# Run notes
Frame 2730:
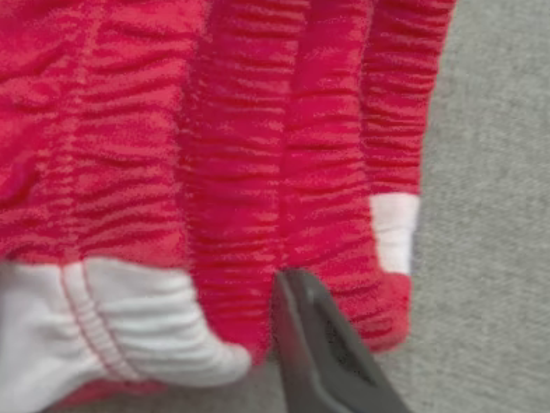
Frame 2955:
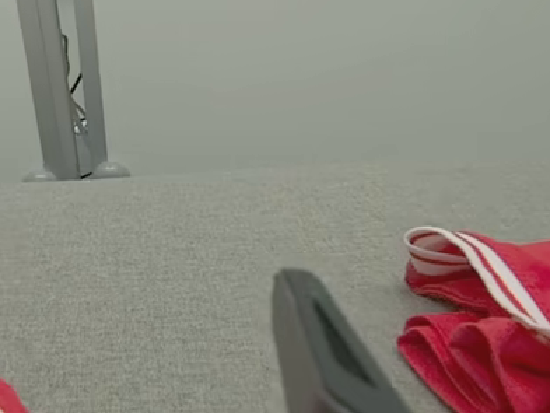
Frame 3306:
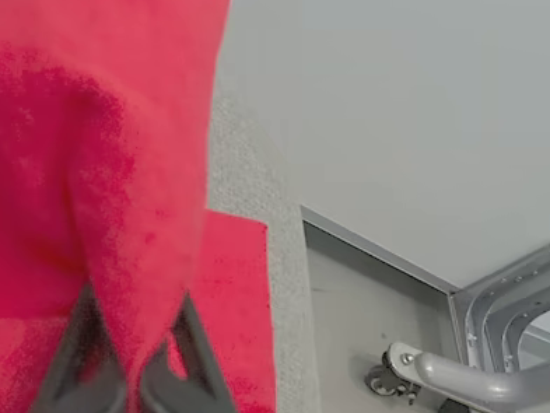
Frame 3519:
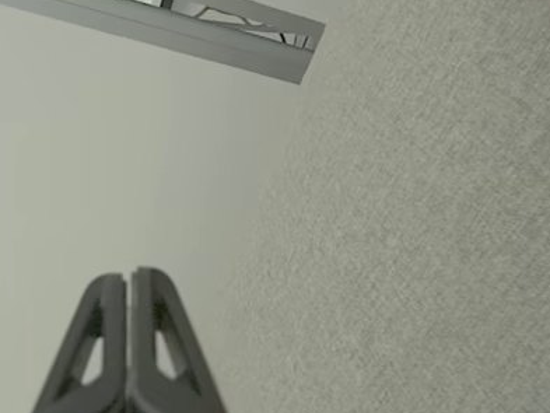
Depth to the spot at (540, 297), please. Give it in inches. Approx. 8.1 inches
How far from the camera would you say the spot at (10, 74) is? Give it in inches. Approx. 25.6 inches
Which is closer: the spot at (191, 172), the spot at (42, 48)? The spot at (42, 48)
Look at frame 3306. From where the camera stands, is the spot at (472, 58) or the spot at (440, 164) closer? The spot at (472, 58)
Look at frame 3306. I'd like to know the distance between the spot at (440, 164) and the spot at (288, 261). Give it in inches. Approx. 19.0 inches
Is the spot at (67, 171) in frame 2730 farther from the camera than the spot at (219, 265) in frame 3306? No
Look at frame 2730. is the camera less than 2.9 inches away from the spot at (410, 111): No
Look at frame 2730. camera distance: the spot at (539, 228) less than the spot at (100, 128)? No
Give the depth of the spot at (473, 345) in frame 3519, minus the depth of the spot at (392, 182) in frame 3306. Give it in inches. -22.4 inches
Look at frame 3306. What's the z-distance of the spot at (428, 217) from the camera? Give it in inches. Approx. 33.0 inches
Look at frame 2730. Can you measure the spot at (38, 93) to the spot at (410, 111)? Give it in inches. Approx. 3.1 inches
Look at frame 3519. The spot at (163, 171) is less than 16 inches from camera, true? No
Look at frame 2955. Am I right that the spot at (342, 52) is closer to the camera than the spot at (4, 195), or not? No
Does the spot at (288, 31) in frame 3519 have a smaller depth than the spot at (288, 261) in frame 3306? No
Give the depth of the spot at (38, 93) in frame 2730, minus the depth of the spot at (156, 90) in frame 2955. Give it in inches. -22.0 inches
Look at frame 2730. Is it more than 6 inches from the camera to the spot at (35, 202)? No
